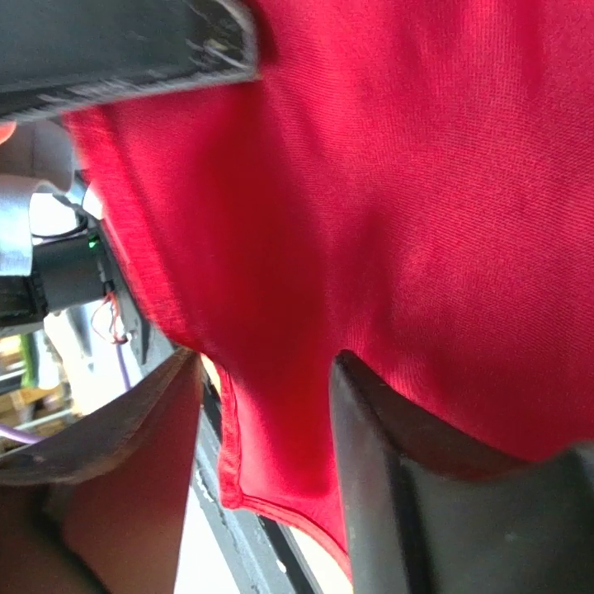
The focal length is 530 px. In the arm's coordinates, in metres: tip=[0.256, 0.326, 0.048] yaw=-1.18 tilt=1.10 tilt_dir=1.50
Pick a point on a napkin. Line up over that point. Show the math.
Napkin: pixel (512, 223)
Spot straight below the gripper: (263, 356)
Gap right in the image ≈ 0.049 m
Gap up in the image ≈ 0.048 m
Image right, in the arm's axes = (cos(yaw), sin(yaw)) = (cos(-1.18), sin(-1.18)) = (0.381, -0.925)
Image up, in the arm's axes = (-sin(yaw), cos(yaw)) = (0.925, 0.381)
Move = gap right * image right + gap up * image up = 0.049 * (0.381, -0.925) + 0.048 * (0.925, 0.381) = (0.063, -0.027) m
New position = tip + move = (0.256, 0.326) + (0.063, -0.027) = (0.319, 0.299) m
Length of the move = sqrt(0.063^2 + (-0.027)^2) = 0.069 m
Lined up already (within 0.02 m)? 0.069 >= 0.02, so no
